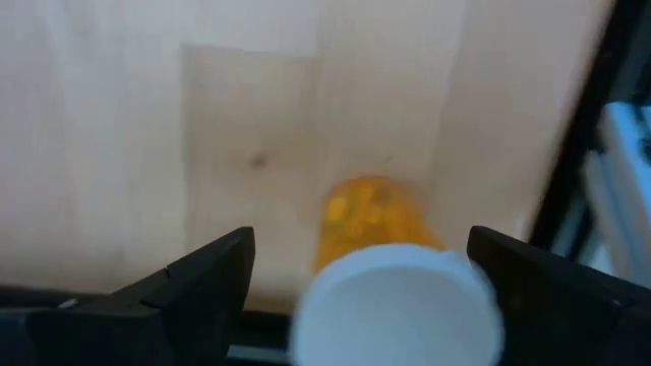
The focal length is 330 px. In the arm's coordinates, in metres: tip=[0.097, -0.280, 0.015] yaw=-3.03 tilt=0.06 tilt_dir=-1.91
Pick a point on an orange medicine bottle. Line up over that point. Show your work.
Orange medicine bottle: at (371, 212)
Where the gripper would land: (358, 243)
Error right in the picture ≈ 0.006 m
Error up in the picture ≈ 0.006 m
Picture right, in the arm's axes = (cos(yaw), sin(yaw)) = (cos(-3.03), sin(-3.03)) = (-0.994, -0.111)
Picture up, in the arm's axes = (-sin(yaw), cos(yaw)) = (0.111, -0.994)
Move = error right * picture right + error up * picture up = 0.006 * (-0.994, -0.111) + 0.006 * (0.111, -0.994) = (-0.005, -0.007) m
Goal = tip + move = (0.097, -0.280) + (-0.005, -0.007) = (0.092, -0.287) m
Distance to move = sqrt((-0.005)^2 + (-0.007)^2) = 0.009 m
Lined up before the move (within 0.02 m)? 0.009 < 0.02, so yes
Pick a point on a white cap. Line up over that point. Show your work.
White cap: at (396, 304)
Where the gripper would land: (358, 243)
Error right in the picture ≈ 0.004 m
Error up in the picture ≈ 0.007 m, after correcting for the viewing angle (in raw pixels, the point is below the landing spot)
Picture right, in the arm's axes = (cos(yaw), sin(yaw)) = (cos(-3.03), sin(-3.03)) = (-0.994, -0.111)
Picture up, in the arm's axes = (-sin(yaw), cos(yaw)) = (0.111, -0.994)
Move = error right * picture right + error up * picture up = 0.004 * (-0.994, -0.111) + 0.007 * (0.111, -0.994) = (-0.003, -0.007) m
Goal = tip + move = (0.097, -0.280) + (-0.003, -0.007) = (0.094, -0.287) m
Distance to move = sqrt((-0.003)^2 + (-0.007)^2) = 0.008 m
Lined up before the move (within 0.02 m)? 0.008 < 0.02, so yes
